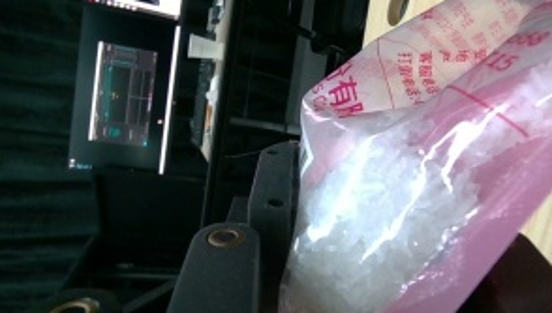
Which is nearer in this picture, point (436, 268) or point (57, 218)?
point (436, 268)

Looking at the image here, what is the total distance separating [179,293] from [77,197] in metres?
2.247

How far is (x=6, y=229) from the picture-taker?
2.066 metres

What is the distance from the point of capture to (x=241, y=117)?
5.891 ft

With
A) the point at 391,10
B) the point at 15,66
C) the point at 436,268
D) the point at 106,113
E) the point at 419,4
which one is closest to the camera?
the point at 436,268

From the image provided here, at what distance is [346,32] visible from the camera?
1.209m

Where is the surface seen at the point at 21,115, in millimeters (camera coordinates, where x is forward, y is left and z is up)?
(2008, 1174, 189)

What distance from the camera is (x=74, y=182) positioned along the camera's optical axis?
6.813 ft

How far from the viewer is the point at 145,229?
1.951 meters

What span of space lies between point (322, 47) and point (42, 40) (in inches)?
54.62

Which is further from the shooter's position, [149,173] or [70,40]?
[70,40]

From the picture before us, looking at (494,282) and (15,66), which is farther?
(15,66)

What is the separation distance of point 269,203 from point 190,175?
1769 mm

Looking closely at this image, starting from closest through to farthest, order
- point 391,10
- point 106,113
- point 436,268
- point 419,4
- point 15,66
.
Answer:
point 436,268, point 419,4, point 391,10, point 106,113, point 15,66

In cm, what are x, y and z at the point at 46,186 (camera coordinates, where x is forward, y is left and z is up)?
(206.3, 110.5, -14.9)

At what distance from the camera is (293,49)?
1.880 meters

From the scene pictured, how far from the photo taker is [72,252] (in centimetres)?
211.6

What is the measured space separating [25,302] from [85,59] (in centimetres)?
130.6

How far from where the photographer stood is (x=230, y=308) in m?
0.058

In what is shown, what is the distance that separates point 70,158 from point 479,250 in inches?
73.63

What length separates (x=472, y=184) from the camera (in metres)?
0.059

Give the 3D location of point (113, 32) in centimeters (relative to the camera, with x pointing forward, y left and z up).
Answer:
(166.3, 62.2, 47.8)

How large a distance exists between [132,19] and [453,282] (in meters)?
1.790
